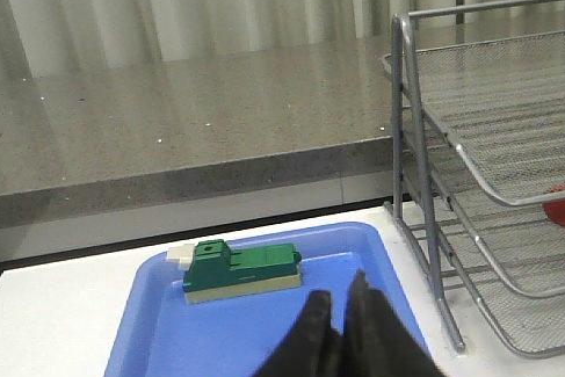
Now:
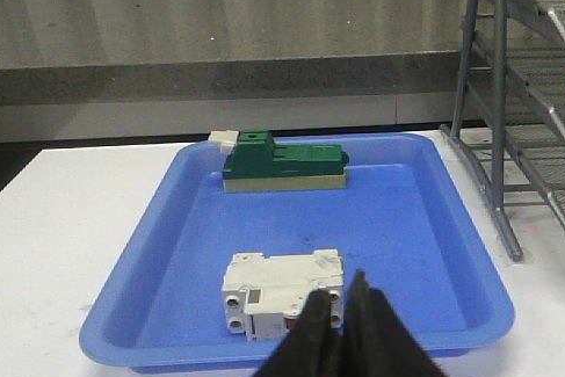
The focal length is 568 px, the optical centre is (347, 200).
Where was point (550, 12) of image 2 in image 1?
[458, 146]
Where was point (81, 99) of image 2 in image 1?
[37, 219]
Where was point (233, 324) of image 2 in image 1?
out of view
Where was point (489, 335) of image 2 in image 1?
out of view
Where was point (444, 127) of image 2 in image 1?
[388, 204]
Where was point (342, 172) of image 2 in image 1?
[296, 271]
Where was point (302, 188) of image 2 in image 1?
[260, 291]
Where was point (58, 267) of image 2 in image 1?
out of view
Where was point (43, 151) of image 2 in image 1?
[5, 273]
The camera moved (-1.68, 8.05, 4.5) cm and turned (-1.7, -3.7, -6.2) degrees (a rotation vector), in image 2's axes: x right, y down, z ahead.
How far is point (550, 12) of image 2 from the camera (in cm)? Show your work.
In image 1: (458, 146)
Lens distortion: small
Without the rotation = (458, 146) rotated by (1.7, 3.7, 6.2) degrees = (503, 143)
Parallax in y = 143 - 12 = 131 px
Pixels from centre = 143 - 200 = -57 px
Depth = (focal length · move down - pixels from centre · move ahead) / parallax = (568 · 8.05 - (-57) · 4.5) / 131 = (4572.4 - (-256.5)) / 131 = 4828.9 / 131 = 36.9 cm
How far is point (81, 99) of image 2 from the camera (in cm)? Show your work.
In image 1: (37, 219)
Lens distortion: small
Without the rotation = (37, 219) rotated by (1.7, 3.7, 6.2) degrees = (84, 171)
Parallax in y = 171 - 99 = 72 px
Pixels from centre = 171 - 200 = -29 px
Depth = (focal length · move down - pixels from centre · move ahead) / parallax = (568 · 8.05 - (-29) · 4.5) / 72 = (4572.4 - (-130.5)) / 72 = 4702.9 / 72 = 65.3 cm
